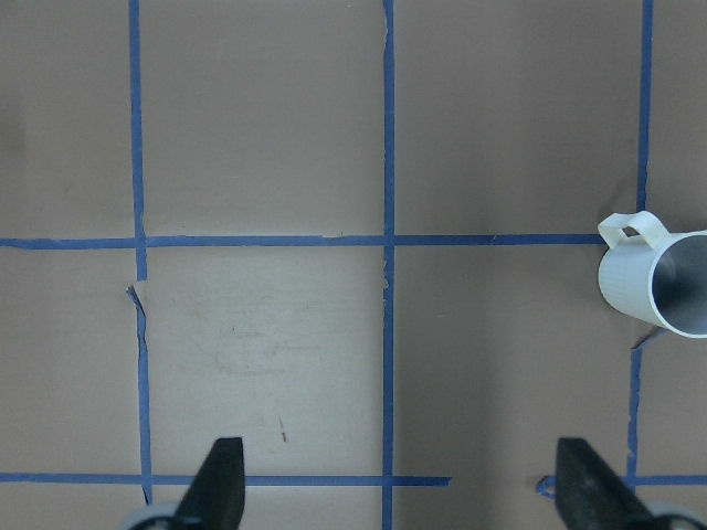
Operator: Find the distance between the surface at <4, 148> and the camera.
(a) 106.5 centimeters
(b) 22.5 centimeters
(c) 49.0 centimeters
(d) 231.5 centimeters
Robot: (c) 49.0 centimeters
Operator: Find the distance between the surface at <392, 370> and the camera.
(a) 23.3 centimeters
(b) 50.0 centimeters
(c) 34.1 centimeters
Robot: (b) 50.0 centimeters
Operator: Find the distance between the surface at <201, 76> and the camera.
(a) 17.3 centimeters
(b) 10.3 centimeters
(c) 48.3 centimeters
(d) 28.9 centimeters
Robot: (c) 48.3 centimeters
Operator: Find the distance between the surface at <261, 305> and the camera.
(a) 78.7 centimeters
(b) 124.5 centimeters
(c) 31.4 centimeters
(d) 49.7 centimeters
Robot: (d) 49.7 centimeters
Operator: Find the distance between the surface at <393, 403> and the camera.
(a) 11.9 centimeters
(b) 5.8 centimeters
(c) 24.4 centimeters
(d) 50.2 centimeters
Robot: (d) 50.2 centimeters
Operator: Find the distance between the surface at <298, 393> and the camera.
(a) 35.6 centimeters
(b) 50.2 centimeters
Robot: (b) 50.2 centimeters
